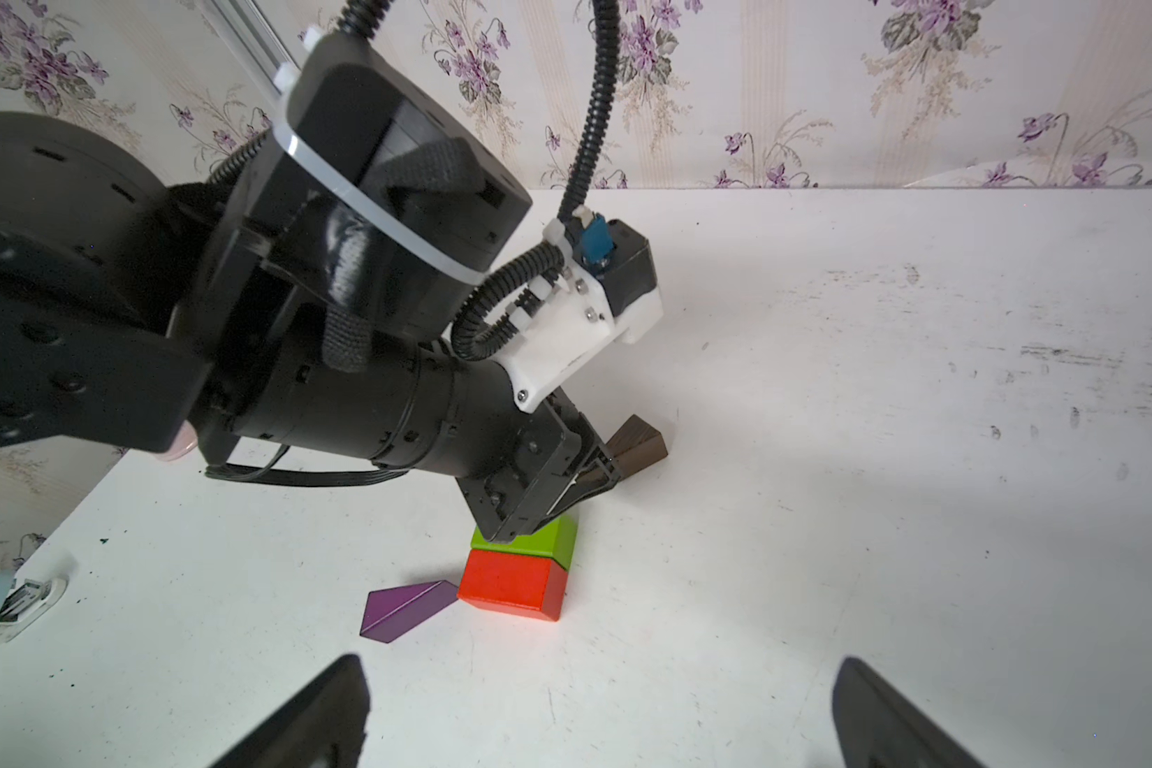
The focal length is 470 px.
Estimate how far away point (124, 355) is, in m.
0.12
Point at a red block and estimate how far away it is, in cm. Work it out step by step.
Location: (511, 583)
Edges: (464, 574), (564, 592)
Apparent size = sqrt((564 - 464)^2 + (592 - 574)^2) = 102 px
Actual size: about 6.4 cm
Distance from the camera = focal length * actual size / apparent size = 470 * 6.4 / 102 = 29.5 cm
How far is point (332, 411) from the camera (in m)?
0.17
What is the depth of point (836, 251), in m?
0.39
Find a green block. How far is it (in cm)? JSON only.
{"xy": [552, 543], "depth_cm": 29.2}
